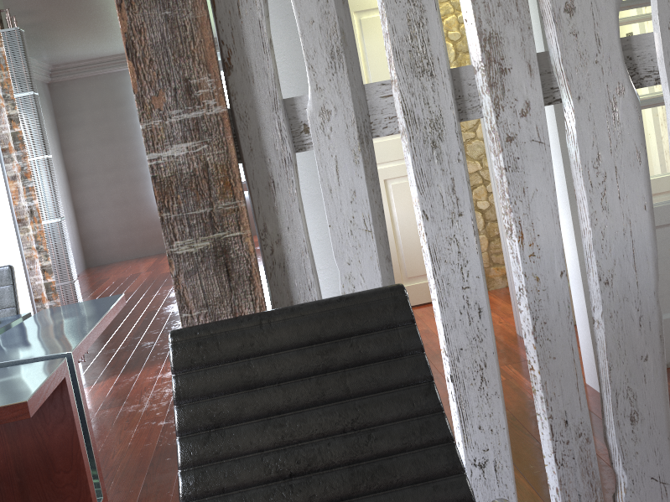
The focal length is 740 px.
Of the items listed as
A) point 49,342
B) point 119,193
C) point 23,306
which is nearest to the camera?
point 49,342

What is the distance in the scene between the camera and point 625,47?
1631mm

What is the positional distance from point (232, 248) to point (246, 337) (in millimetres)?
318

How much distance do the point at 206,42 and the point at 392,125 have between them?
17.0 inches

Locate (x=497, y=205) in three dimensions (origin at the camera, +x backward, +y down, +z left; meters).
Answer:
(-4.09, -0.25, -0.90)

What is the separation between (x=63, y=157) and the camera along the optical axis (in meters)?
10.9

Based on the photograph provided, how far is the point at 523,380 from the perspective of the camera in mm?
3548

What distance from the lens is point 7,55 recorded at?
14.5ft

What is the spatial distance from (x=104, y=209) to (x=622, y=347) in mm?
10236

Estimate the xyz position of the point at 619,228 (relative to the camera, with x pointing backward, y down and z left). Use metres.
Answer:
(-1.67, -0.05, -0.64)

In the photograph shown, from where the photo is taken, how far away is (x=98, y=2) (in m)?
7.16

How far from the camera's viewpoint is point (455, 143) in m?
1.60

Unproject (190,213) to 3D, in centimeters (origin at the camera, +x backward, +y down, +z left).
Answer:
(-152, -8, 30)

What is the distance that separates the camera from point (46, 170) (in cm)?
454

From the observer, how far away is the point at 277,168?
5.15ft

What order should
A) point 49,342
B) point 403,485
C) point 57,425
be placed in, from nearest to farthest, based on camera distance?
point 403,485 < point 57,425 < point 49,342

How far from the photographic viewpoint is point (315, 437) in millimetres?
1277

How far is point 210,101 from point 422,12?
490 millimetres

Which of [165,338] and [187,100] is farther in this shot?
[165,338]

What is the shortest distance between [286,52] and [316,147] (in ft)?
1.18

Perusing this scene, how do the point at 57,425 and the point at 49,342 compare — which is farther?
the point at 49,342

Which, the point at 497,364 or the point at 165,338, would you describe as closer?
the point at 497,364

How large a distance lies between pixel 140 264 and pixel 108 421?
6.52 meters
